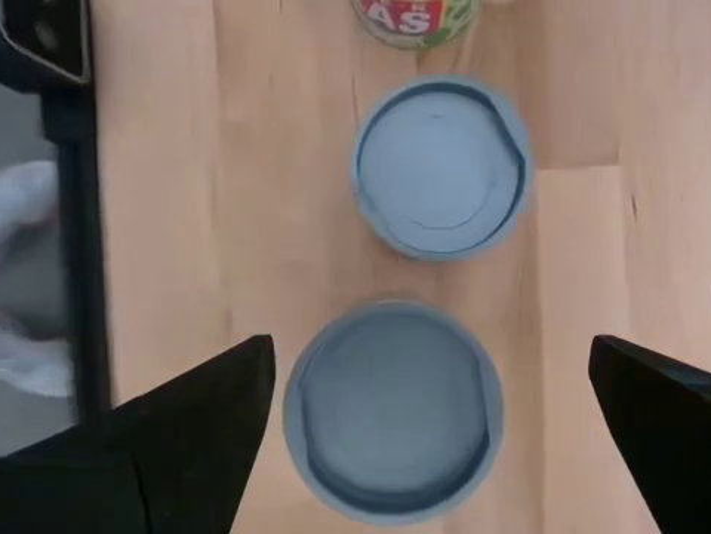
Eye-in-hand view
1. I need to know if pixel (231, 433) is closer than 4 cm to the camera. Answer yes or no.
No.
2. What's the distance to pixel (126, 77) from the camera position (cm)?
It's about 22.8 cm away.
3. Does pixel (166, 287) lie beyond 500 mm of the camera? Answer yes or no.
No.
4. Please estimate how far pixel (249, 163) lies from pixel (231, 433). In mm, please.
Best guess: 161 mm.
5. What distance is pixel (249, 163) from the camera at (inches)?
Estimated at 8.8 in.
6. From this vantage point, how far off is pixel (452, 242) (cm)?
16.4 cm or so.
